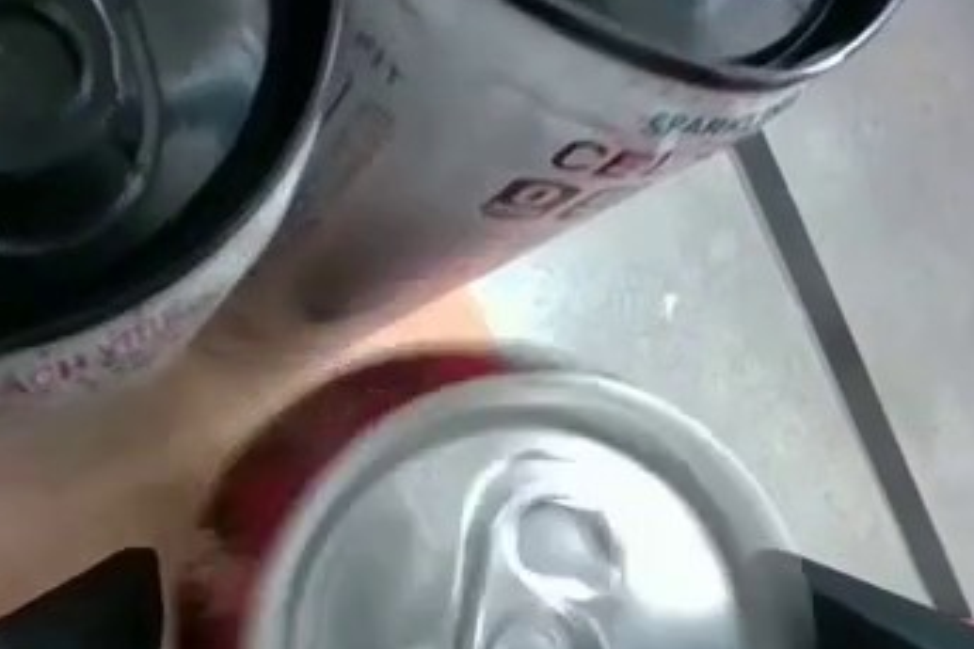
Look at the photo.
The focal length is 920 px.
depth from camera for the red can seen at (512, 644)
Report lengths in cm. -> Depth: 7.5 cm.
